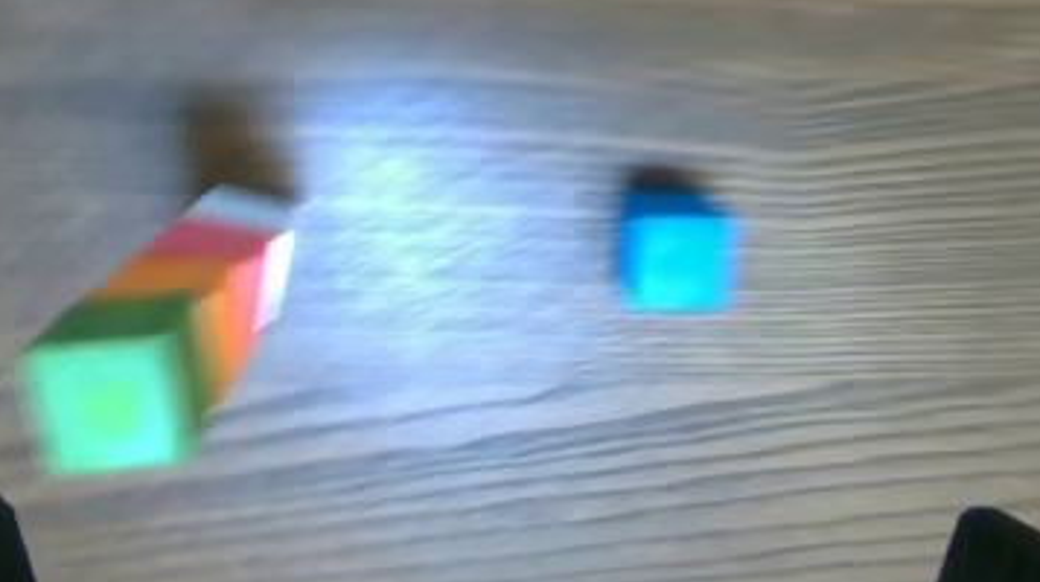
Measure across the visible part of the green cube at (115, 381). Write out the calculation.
Actual size: about 3.3 cm
Edge pixels: (106, 299), (125, 467)
Size in the image = sqrt((125 - 106)^2 + (467 - 299)^2) = 169 px
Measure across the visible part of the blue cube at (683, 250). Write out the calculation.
Actual size: about 2.9 cm
Edge pixels: (621, 250), (735, 250)
Size in the image = 735 - 621 = 114 px
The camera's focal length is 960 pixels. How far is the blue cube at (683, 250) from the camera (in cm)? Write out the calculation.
Distance = focal length * actual size / size in the image = 960 * 2.9 / 114 = 24.4 cm
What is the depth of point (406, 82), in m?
0.259
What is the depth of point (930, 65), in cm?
26.1
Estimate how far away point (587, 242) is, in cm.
27.4
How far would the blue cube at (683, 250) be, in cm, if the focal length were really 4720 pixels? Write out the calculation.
Distance = focal length * actual size / size in the image = 4720 * 2.9 / 114 = 120.1 cm
